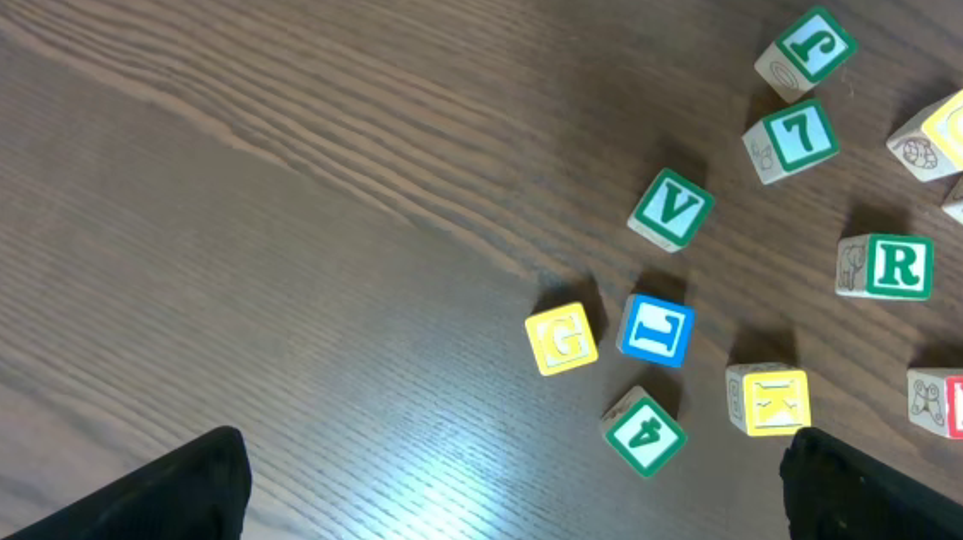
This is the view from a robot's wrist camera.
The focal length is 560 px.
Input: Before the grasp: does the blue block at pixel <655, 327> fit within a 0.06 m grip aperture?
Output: Yes
